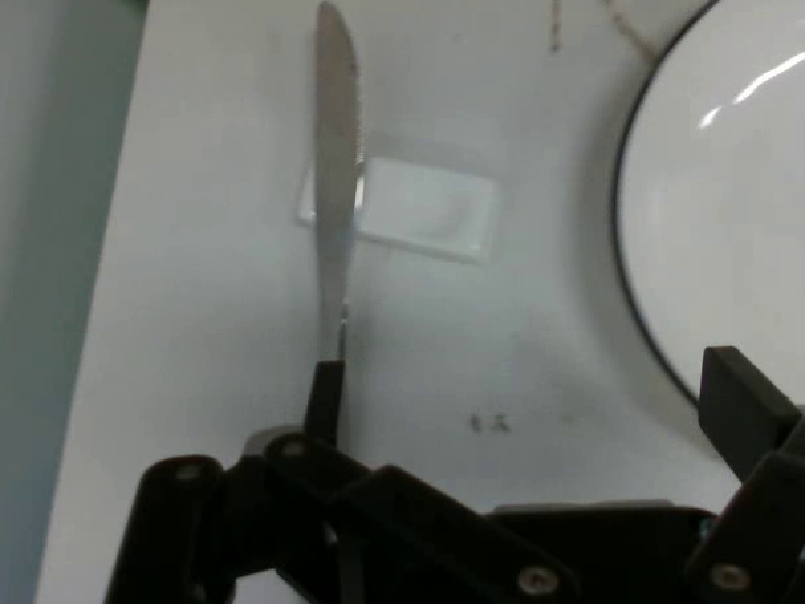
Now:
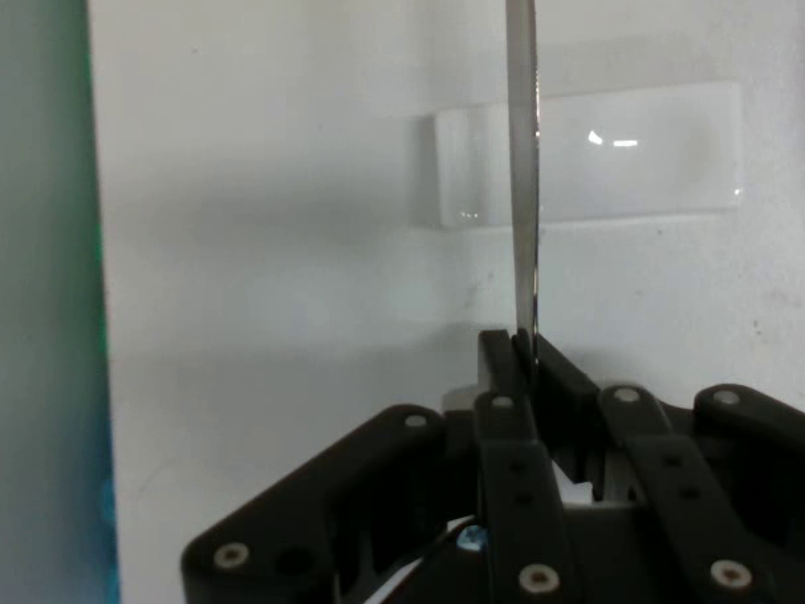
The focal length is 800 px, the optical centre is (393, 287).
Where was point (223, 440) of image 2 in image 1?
[152, 364]
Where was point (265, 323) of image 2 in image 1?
[198, 285]
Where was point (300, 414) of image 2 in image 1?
[206, 353]
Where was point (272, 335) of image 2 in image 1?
[200, 294]
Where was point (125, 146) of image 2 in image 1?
[136, 153]
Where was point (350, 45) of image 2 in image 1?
[291, 108]
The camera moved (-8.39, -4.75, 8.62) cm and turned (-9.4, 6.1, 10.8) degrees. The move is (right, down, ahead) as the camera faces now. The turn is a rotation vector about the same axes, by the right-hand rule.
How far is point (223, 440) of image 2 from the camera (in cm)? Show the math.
In image 1: (152, 364)
Lens distortion: small
Without the rotation = (152, 364) rotated by (9.4, -6.1, -10.8) degrees = (65, 287)
Shift in x = 65 − 223 = -158 px
Pixels from centre = 65 − 393 = -328 px
Depth = (focal length × move right − pixels from centre × move ahead) / shift = (800 × (-8.39) − (-328) × 8.62) / (-158) = (-6712 − (-2827.36)) / (-158) = -3884.64 / (-158) = 24.6 cm
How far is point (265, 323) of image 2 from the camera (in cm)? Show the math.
In image 1: (198, 285)
Lens distortion: small
Without the rotation = (198, 285) rotated by (9.4, -6.1, -10.8) degrees = (93, 198)
Shift in x = 93 − 265 = -172 px
Pixels from centre = 93 − 393 = -300 px
Depth = (focal length × move right − pixels from centre × move ahead) / shift = (800 × (-8.39) − (-300) × 8.62) / (-172) = (-6712 − (-2586)) / (-172) = -4126 / (-172) = 24.0 cm
